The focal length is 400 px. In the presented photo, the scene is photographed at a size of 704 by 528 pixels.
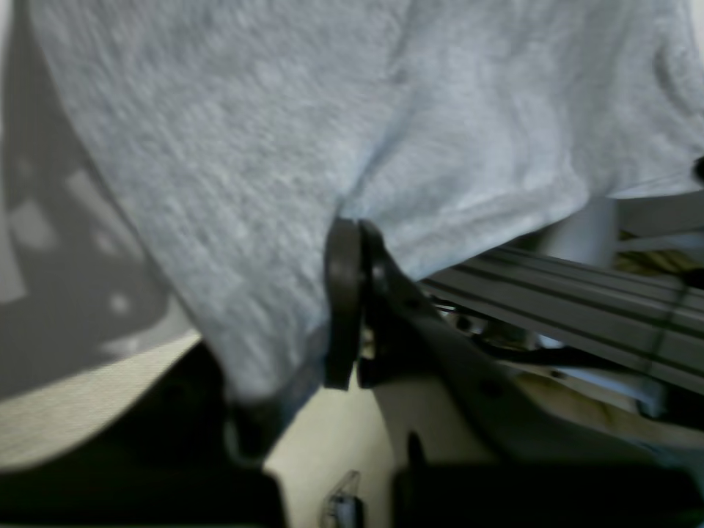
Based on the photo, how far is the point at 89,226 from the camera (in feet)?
0.451

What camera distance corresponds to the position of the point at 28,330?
0.135 m

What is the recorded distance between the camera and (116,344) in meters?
0.154

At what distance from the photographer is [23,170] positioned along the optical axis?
0.396 feet

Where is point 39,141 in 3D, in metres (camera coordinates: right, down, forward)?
(-0.099, -0.039, 0.121)

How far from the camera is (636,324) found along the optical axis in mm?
337

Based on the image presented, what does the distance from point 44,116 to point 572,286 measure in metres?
0.399

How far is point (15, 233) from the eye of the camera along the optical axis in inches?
4.91

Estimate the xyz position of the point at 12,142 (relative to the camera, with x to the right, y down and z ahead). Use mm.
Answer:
(-105, -38, 117)

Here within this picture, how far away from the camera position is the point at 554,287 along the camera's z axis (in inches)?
15.21

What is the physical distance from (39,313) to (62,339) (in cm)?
1.3

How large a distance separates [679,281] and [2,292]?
445mm

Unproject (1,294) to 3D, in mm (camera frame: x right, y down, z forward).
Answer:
(-119, 10, 127)

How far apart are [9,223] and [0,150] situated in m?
0.023

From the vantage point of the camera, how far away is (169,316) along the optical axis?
164 mm

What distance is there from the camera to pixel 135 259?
0.492 ft
